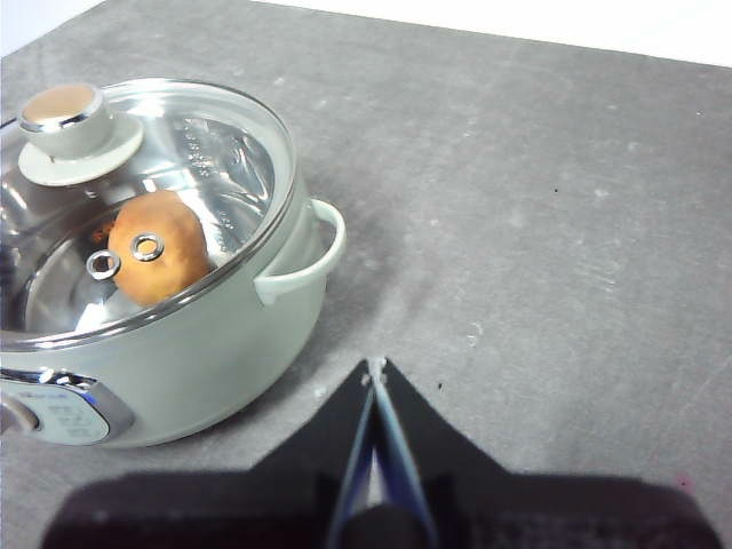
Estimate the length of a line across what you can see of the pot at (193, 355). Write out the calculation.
Physical size ≈ 25.7 cm
Opposite edges: (173, 79), (173, 439)
Size in pixels = 439 - 79 = 360 px
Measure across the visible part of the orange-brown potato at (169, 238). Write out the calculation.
Physical size ≈ 5.7 cm
Opposite edges: (120, 264), (199, 223)
Size in pixels = √((199 - 120)² + (264 - 223)²) = 89 px
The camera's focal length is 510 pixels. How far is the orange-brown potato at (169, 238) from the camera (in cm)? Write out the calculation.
Distance = focal length × physical size / size in pixels = 510 × 5.7 / 89 = 32.7 cm
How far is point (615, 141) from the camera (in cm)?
53.3
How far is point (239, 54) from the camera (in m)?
0.71
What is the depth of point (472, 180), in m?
0.51
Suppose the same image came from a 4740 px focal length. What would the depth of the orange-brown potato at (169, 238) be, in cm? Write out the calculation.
Distance = focal length × physical size / size in pixels = 4740 × 5.7 / 89 = 303.6 cm
